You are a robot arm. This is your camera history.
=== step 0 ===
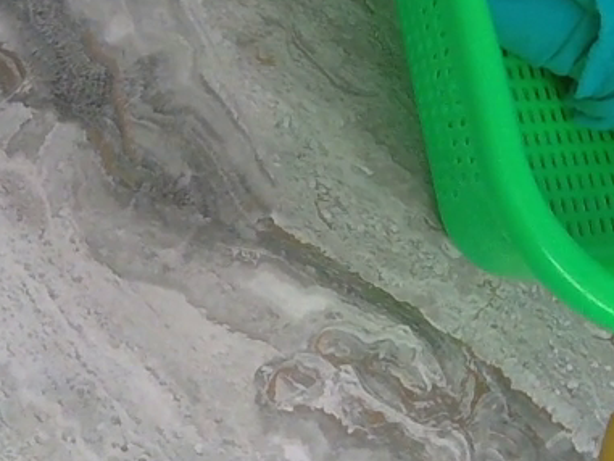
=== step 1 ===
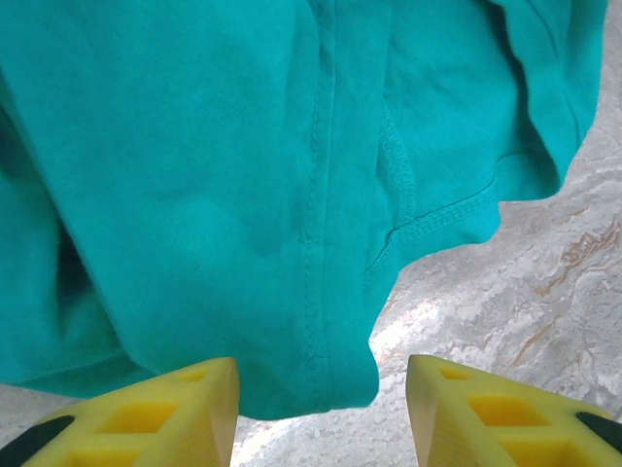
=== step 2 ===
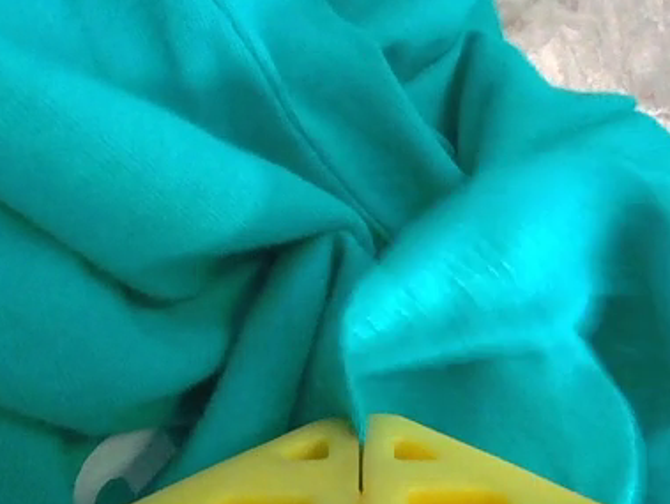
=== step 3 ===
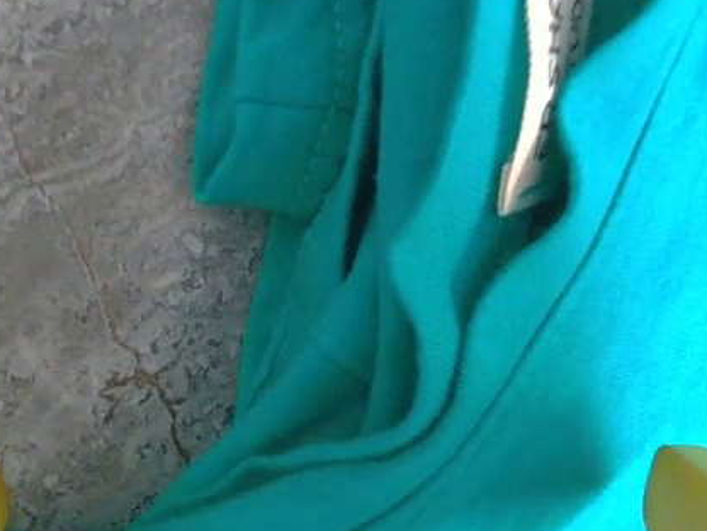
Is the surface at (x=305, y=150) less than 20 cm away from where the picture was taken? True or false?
True.
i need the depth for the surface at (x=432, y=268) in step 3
I'd estimate 7.7 cm.
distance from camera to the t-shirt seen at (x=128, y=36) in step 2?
9.2 cm, roughly.
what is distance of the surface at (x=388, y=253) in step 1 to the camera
I'd say 13.5 cm.
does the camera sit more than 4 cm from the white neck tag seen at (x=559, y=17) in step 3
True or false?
True.
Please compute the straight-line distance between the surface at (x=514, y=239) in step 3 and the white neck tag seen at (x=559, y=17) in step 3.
I'd say 2.5 cm.
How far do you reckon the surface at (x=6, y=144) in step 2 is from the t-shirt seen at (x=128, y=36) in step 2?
Straight line: 3.0 cm.
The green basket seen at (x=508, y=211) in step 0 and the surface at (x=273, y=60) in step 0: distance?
About 14.1 cm apart.
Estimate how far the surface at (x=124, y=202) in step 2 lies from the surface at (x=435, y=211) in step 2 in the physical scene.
Roughly 5.0 cm in a straight line.
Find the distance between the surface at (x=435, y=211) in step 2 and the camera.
11.0 cm.
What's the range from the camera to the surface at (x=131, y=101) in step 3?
Roughly 9.0 cm from the viewpoint.
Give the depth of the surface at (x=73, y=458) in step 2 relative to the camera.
The surface at (x=73, y=458) in step 2 sits about 9.8 cm away.
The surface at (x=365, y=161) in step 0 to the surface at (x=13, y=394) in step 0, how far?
Roughly 17.3 cm.
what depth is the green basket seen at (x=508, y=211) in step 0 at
19.3 cm, roughly.
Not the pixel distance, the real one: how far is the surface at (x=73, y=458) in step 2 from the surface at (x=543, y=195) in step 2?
It's about 8.1 cm.
